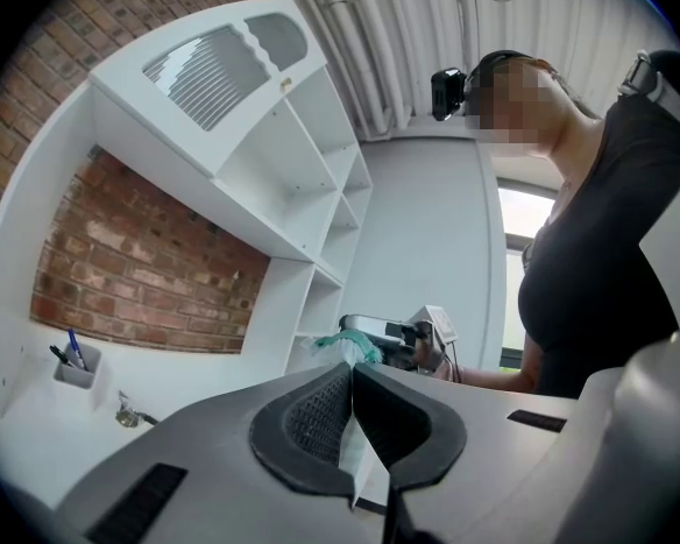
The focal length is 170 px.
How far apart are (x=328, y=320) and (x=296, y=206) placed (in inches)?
21.52

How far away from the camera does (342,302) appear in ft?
3.32

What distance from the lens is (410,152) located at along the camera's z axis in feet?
4.28

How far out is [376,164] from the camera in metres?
1.37

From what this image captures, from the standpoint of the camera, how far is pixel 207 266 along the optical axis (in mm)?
563

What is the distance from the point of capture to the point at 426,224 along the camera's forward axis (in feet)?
3.33

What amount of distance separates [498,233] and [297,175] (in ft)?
3.78

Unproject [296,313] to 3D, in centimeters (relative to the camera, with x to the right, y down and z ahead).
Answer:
(-14.9, 14.2, 58.1)

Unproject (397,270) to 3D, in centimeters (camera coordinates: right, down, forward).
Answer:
(32.8, -0.8, 97.2)

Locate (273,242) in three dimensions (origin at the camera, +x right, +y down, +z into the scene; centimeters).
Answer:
(-21.2, -9.3, 53.9)

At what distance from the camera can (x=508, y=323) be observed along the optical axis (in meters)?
0.81

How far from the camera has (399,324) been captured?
21.9cm

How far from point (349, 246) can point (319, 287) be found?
0.875 feet

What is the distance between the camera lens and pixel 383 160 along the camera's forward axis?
1.37 metres

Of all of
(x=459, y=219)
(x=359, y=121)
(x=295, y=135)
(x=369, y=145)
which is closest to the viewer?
(x=295, y=135)

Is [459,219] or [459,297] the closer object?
[459,297]

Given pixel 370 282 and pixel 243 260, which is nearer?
pixel 243 260

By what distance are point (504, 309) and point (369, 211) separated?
1.02m

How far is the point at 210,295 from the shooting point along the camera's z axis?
1.913 ft

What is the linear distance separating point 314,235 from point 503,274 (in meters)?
1.00

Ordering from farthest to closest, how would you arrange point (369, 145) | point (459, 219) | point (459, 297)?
point (369, 145) > point (459, 219) > point (459, 297)

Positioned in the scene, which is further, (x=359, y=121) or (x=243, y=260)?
(x=359, y=121)

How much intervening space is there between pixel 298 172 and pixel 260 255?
39.9cm
